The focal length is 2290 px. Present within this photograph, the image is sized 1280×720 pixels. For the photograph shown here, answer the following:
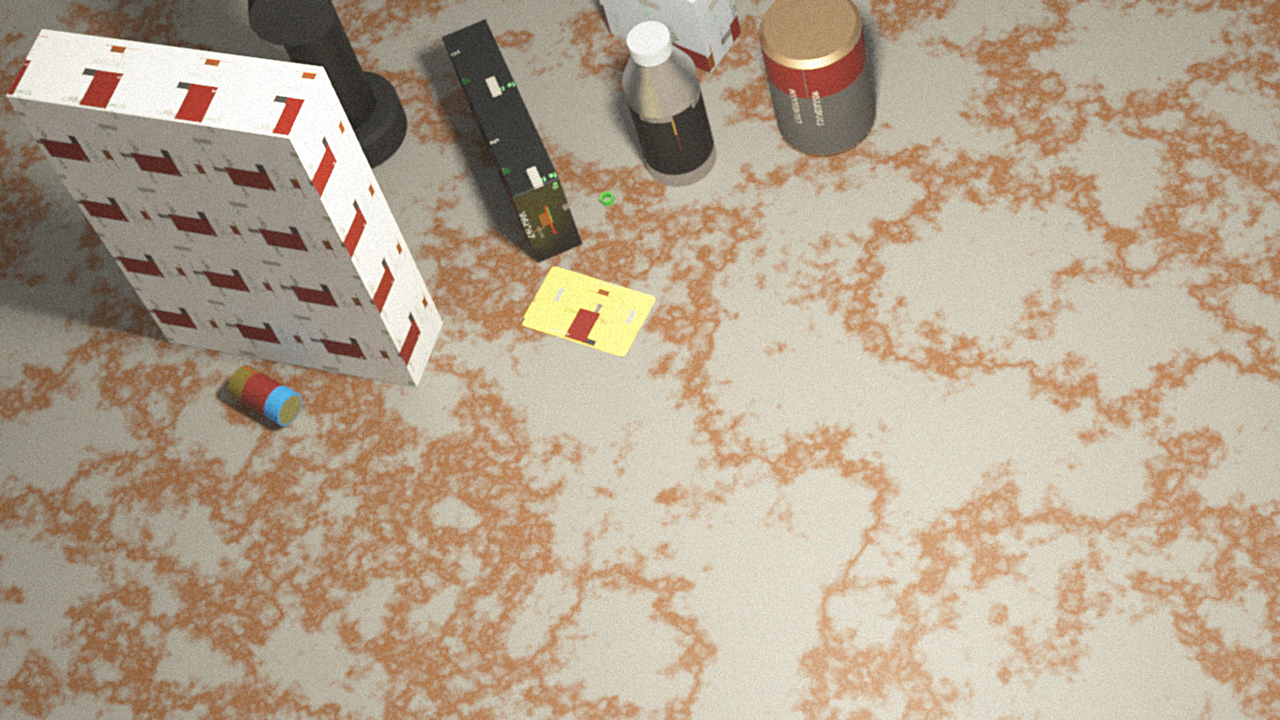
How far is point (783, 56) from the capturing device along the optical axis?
161.4cm

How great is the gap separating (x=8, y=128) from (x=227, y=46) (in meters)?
0.190

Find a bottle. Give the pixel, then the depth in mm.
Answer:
[667, 108], 1630 mm

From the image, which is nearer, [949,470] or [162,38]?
[949,470]

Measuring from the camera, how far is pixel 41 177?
1830 millimetres

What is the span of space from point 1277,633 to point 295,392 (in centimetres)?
69.9

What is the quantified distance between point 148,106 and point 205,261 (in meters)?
0.171

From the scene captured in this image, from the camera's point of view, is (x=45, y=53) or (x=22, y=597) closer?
(x=45, y=53)

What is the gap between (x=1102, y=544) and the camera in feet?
4.897

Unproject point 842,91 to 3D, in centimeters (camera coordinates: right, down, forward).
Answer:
(14.5, -19.2, 163.8)

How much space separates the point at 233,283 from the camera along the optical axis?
160.2 cm

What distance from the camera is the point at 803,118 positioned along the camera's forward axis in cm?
166.1

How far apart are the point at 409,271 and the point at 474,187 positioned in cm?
15.5

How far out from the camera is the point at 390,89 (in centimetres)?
176.6

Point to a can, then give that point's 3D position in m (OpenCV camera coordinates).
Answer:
[818, 74], at (0.126, -0.202, 1.615)

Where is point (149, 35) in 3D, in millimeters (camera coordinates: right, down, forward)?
(-405, -268, 1891)

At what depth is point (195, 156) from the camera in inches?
57.61

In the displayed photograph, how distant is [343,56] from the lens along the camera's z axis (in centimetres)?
169.4

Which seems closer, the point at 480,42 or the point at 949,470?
the point at 949,470
